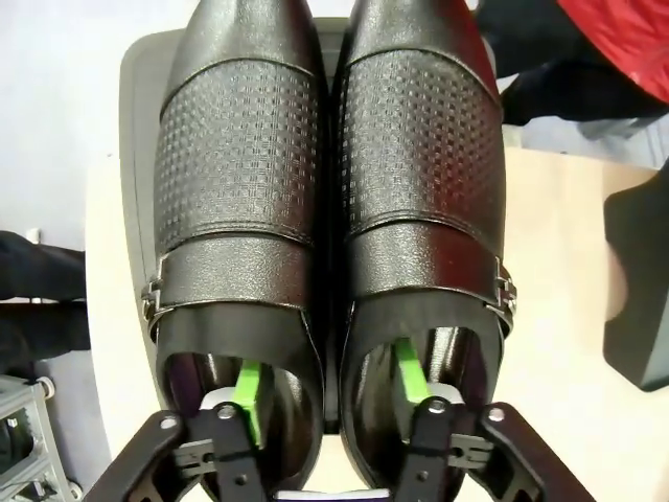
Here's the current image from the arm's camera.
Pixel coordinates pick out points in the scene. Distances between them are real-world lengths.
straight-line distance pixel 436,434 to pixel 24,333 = 112.4 cm.
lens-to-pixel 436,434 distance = 9.0 cm.
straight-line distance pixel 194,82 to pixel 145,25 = 151.0 cm.
